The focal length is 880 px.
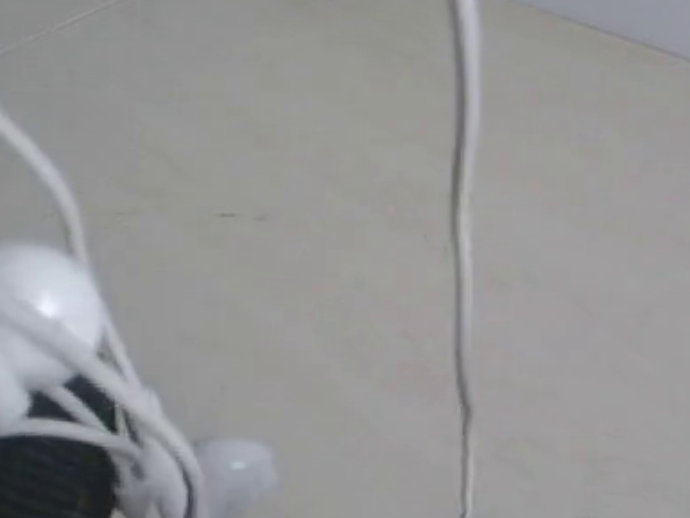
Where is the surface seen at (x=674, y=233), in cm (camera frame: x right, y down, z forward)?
(21.4, -1.6, 56.0)

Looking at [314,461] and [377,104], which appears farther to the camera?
[377,104]

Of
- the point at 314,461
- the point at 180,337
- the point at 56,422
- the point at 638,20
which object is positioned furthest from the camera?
the point at 638,20

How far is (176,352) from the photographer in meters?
0.55

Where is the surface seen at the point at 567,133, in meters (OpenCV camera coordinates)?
(0.168, -0.095, 0.653)

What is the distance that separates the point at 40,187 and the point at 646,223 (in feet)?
1.46

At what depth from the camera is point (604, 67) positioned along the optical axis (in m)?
0.71

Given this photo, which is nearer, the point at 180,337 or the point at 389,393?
the point at 389,393

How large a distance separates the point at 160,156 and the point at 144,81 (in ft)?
0.39

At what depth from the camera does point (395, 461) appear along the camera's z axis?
47.2 centimetres

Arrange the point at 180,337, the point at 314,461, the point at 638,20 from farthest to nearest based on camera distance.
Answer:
the point at 638,20, the point at 180,337, the point at 314,461

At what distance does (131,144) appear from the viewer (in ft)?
2.37

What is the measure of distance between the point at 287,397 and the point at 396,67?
352mm

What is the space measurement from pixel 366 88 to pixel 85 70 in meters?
0.27

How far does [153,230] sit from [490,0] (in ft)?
1.30

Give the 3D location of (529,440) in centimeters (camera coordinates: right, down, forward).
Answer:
(9.7, 9.4, 46.9)

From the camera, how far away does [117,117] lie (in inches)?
29.68

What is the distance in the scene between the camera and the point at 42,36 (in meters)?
0.88

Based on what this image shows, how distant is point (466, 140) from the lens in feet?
2.13

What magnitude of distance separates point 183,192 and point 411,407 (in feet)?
0.87

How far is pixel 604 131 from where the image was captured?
2.126 feet

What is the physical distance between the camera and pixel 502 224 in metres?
0.59
